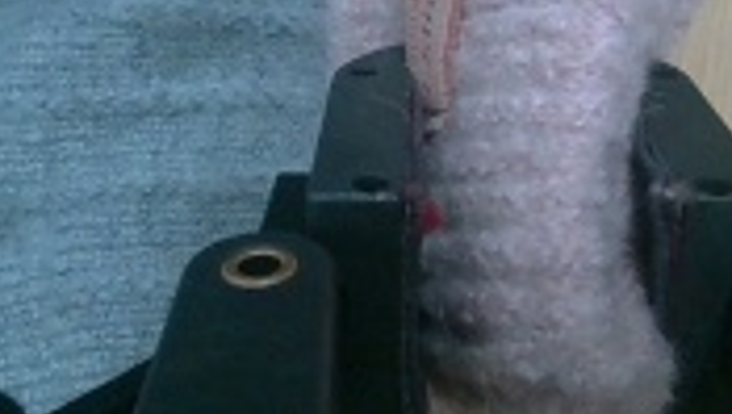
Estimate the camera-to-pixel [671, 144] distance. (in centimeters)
~8.3cm

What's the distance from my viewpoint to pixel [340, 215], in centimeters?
~7.5cm

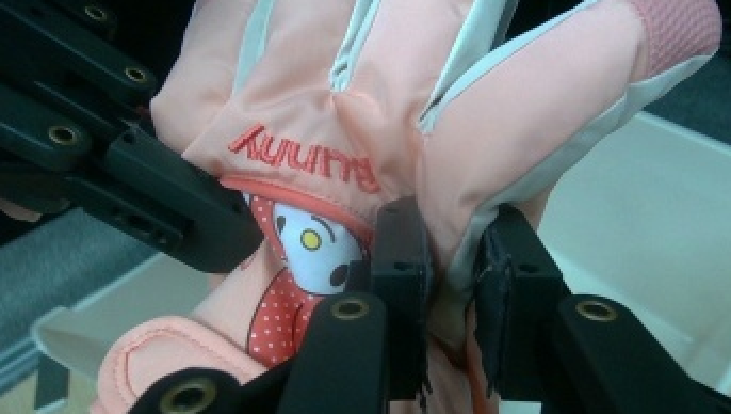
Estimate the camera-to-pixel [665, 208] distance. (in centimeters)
~25.6cm

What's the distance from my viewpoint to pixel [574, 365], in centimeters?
~6.1cm

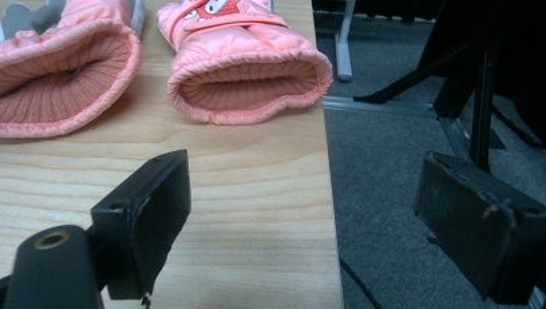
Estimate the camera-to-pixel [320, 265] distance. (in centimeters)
~12.4cm

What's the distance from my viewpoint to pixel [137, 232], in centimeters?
~6.4cm

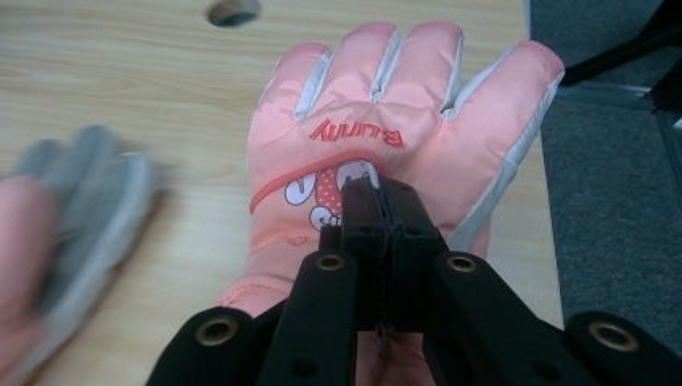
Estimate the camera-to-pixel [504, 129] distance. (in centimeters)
~12.2cm

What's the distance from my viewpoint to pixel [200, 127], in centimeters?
~24.1cm

